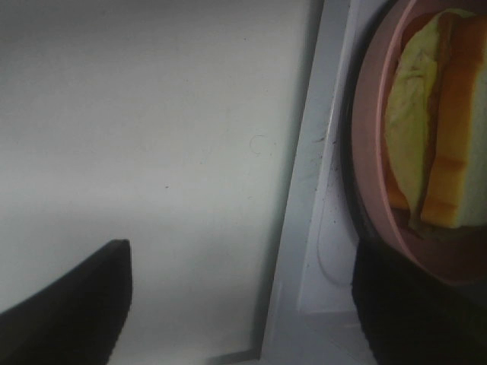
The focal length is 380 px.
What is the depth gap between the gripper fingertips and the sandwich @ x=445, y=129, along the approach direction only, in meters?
0.115

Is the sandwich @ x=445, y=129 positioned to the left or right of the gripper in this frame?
right

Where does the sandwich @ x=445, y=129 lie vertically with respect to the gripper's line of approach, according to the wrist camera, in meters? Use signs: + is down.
-0.013

